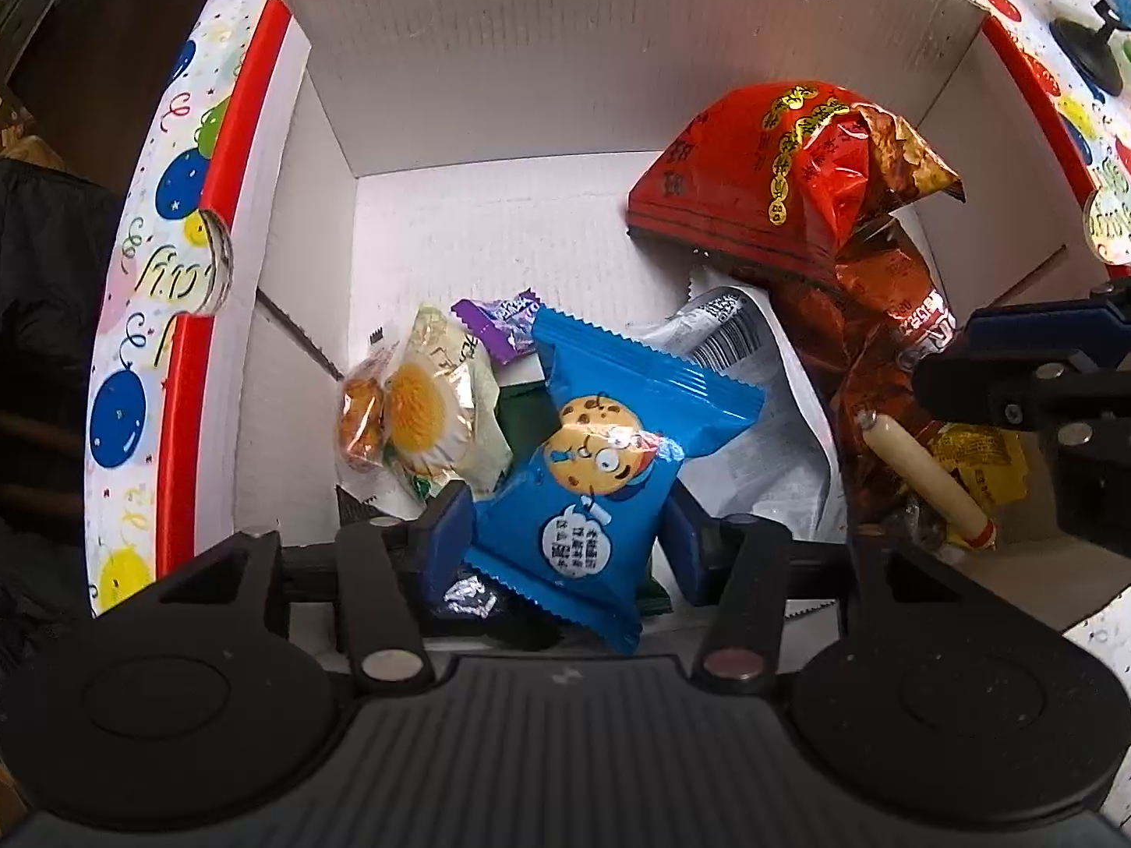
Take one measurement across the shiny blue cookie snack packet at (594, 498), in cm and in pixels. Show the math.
Actual size ≈ 7.3 cm
Edges: (551, 612), (653, 349)
Size in pixels = √((653 − 551)² + (612 − 349)²) = 282 px
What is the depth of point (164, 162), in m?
0.256
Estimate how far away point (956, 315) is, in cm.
22.5
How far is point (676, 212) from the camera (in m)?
0.210
